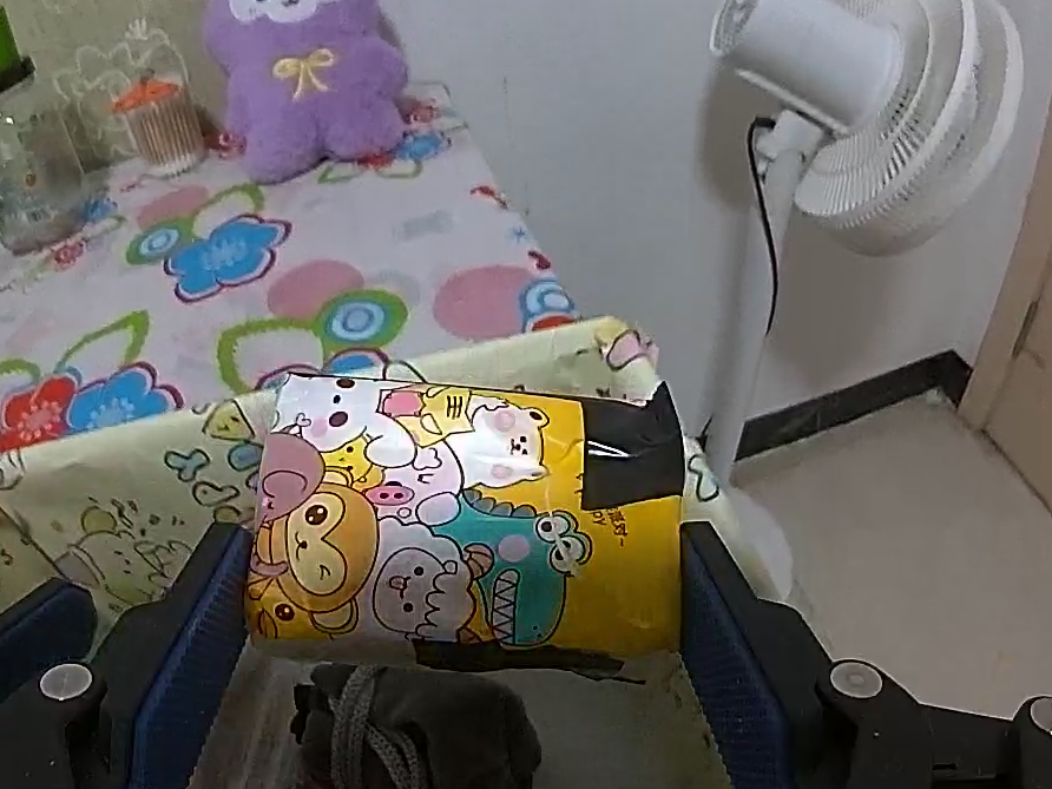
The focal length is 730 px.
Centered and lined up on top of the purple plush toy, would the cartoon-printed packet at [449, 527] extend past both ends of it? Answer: No
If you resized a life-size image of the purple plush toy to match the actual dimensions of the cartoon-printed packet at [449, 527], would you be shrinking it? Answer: Yes
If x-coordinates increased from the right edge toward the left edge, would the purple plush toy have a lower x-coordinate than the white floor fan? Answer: No
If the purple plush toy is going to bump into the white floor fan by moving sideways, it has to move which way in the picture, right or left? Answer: Right
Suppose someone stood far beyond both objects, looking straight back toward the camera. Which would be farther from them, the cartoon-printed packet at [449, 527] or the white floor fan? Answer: The cartoon-printed packet
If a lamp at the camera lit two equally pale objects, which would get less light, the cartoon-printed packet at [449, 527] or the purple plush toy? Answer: The purple plush toy
